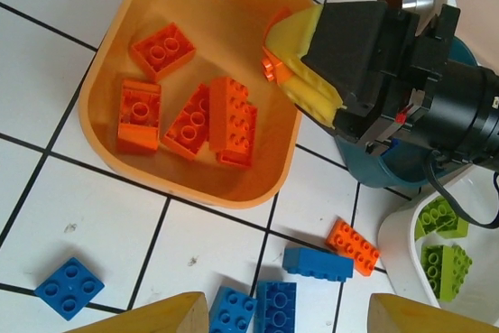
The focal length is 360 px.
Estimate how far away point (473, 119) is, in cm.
20.5
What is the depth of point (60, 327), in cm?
25.7
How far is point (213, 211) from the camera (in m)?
0.330
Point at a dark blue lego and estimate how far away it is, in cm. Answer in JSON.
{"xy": [275, 295], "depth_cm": 31.7}
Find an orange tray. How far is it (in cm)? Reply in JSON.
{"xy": [221, 2], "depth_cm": 37.4}
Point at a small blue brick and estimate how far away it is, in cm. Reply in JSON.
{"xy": [70, 288], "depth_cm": 24.9}
